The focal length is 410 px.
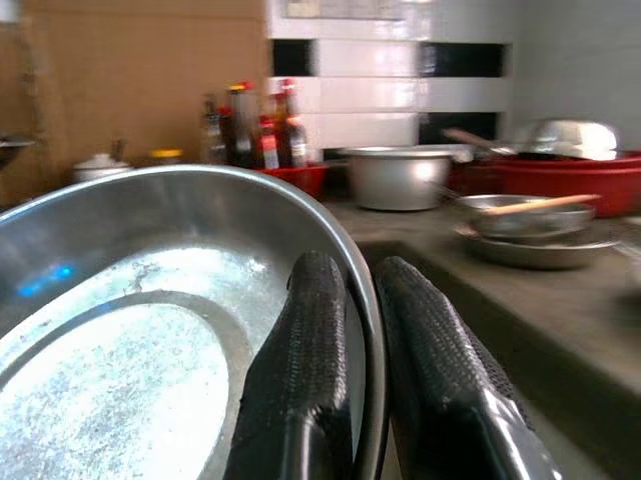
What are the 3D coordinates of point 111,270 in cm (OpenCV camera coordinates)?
(-8.8, 1.5, 17.0)

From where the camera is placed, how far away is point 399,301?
0.254 ft

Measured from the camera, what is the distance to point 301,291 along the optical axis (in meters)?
0.077

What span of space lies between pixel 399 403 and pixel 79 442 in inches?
3.97

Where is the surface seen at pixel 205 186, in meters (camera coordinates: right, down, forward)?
(-0.045, -0.018, 0.156)

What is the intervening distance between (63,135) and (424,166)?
89.7 cm

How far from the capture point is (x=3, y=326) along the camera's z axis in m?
0.153

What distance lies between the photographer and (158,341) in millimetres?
144

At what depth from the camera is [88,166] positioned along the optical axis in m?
0.957

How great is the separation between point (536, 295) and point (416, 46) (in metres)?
0.944

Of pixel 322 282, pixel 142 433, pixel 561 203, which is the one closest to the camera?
pixel 322 282

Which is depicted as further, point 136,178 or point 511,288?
point 511,288

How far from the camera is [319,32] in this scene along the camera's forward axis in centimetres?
109.3

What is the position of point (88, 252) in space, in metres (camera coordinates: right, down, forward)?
(-0.097, 0.008, 0.168)

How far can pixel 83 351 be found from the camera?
0.146 m

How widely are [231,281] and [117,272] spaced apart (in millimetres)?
53

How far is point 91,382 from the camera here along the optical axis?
0.134m

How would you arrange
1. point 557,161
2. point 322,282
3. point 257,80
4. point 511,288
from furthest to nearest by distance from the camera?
1. point 257,80
2. point 557,161
3. point 511,288
4. point 322,282

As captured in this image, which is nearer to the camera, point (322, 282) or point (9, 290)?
point (322, 282)

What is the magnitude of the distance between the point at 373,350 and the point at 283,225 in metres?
0.069

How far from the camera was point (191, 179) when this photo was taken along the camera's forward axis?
0.517 ft

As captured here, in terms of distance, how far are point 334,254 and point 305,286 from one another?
0.095 ft
